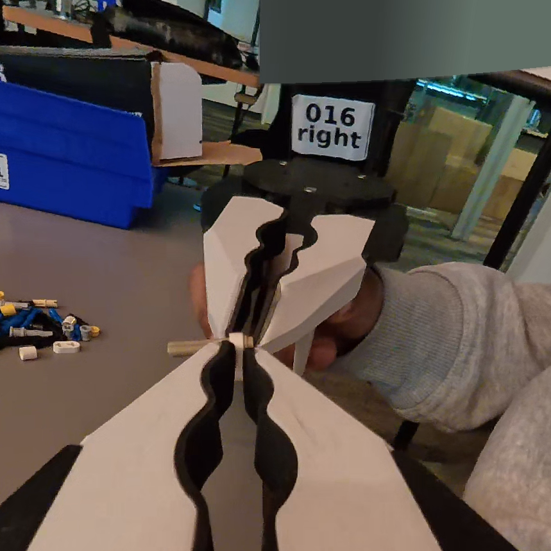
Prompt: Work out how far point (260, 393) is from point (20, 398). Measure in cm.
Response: roughly 19.3 centimetres

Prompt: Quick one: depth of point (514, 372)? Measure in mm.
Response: roughly 339 millimetres

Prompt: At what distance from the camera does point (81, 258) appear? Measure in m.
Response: roughly 0.435 metres

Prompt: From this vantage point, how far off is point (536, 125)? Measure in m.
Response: roughly 4.466 metres

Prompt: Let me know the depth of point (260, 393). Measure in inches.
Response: roughly 4.7 inches

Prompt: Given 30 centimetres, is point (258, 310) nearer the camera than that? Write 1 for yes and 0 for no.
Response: 1

